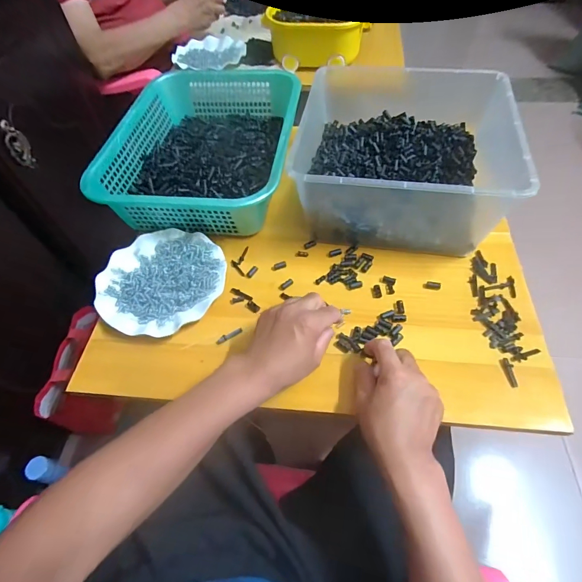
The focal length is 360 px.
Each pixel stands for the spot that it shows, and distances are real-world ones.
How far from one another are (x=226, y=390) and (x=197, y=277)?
21.1 cm

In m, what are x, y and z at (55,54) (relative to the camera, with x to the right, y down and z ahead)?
(-0.480, -0.481, 0.742)

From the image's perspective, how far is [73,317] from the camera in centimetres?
82.2

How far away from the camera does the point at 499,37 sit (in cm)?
196.5

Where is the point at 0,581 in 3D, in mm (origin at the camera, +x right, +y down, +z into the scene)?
(-192, 192, 241)

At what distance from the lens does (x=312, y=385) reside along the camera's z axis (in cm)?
43.8

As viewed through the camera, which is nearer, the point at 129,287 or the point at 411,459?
the point at 411,459

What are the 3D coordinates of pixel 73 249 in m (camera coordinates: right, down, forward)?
(-0.494, -0.093, 0.825)

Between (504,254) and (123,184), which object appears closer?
(504,254)

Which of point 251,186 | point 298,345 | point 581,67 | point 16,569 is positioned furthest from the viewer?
point 581,67

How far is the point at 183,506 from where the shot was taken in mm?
412

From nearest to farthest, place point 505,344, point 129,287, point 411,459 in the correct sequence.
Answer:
point 411,459
point 505,344
point 129,287

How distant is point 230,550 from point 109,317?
321 mm

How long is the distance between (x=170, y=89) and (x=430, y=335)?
679 millimetres

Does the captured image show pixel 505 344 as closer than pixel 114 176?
Yes

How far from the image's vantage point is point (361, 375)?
427mm

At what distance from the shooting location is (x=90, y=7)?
0.87m

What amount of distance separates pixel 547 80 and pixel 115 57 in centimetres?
184.4

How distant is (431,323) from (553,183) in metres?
1.43

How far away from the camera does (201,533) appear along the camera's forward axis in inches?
15.92

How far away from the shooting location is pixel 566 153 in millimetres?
1452

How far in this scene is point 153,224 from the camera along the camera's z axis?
579 millimetres

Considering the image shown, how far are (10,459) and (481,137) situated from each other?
1.04 metres
